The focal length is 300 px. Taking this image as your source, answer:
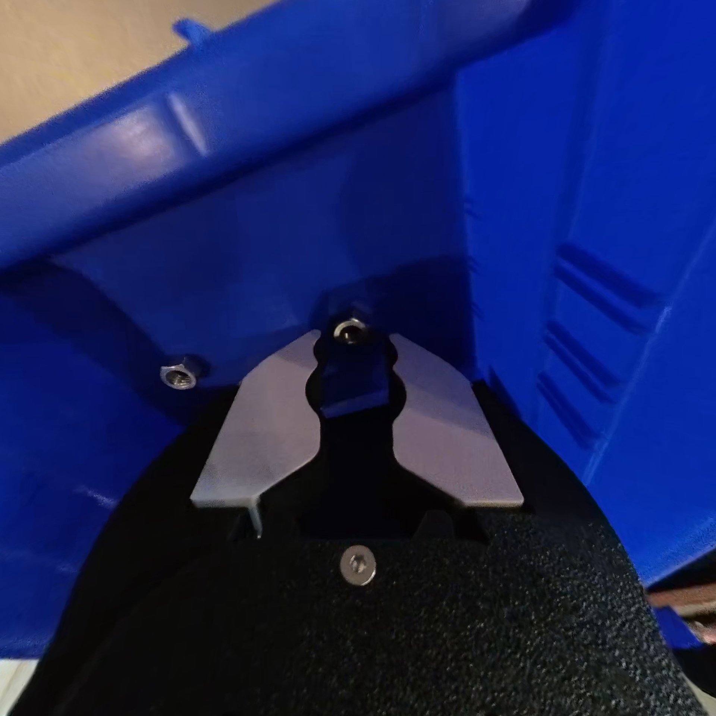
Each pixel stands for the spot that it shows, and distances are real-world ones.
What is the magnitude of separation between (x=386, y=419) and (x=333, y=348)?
0.05m

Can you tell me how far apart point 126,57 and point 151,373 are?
0.12m

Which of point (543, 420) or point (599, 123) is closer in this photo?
point (599, 123)

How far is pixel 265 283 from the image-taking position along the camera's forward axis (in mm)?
125

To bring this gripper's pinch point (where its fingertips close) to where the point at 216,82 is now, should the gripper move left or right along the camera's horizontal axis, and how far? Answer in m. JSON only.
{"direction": "left", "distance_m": 0.022}

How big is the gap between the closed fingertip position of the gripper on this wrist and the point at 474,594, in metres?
0.11

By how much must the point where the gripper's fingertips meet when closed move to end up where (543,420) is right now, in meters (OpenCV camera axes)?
(0.068, 0.032, -0.034)

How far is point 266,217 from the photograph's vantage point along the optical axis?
0.11 m

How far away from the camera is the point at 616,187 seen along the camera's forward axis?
0.05 metres

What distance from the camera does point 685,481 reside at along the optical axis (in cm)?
6.1

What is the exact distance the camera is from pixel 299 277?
0.410 ft

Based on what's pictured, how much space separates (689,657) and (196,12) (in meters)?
2.52

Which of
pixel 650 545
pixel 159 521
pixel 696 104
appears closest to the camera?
pixel 696 104

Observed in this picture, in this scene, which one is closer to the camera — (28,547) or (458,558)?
(458,558)

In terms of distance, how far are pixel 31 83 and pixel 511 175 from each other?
0.435 ft

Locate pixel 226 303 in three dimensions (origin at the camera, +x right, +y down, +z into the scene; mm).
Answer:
(-57, -24, 130)

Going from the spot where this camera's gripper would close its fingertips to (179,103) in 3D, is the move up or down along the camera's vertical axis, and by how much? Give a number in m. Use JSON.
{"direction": "up", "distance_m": 0.032}

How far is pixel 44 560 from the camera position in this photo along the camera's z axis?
0.376 feet

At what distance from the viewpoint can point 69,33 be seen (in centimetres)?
7.7

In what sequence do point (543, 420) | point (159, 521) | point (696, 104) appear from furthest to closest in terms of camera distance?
point (543, 420)
point (159, 521)
point (696, 104)

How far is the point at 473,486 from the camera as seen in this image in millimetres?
64

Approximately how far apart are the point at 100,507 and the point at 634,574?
0.611 feet

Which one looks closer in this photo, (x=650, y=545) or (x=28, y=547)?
(x=650, y=545)

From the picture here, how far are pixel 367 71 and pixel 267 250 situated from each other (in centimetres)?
7.7

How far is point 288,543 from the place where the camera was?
51mm

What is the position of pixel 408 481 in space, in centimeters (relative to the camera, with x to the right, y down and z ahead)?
(1.1, 2.8, 6.8)

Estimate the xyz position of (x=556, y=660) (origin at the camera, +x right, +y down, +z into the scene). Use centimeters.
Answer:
(2.6, 3.9, 3.9)
